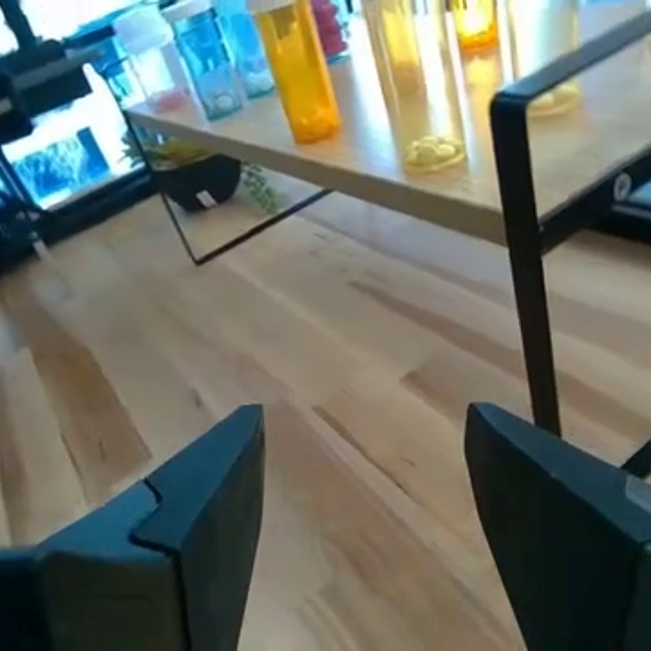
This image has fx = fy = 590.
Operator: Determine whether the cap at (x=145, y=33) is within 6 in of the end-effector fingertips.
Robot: No.
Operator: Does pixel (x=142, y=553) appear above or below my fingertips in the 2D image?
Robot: Below.
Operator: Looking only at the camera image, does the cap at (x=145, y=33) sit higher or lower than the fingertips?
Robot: Higher.
